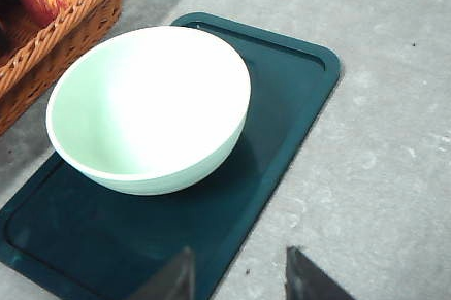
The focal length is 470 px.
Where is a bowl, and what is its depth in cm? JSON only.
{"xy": [145, 112], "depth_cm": 35.8}
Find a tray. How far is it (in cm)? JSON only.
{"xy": [86, 240], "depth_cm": 31.5}
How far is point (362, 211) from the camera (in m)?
0.311
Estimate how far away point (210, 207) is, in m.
0.320
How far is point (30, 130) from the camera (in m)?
0.383
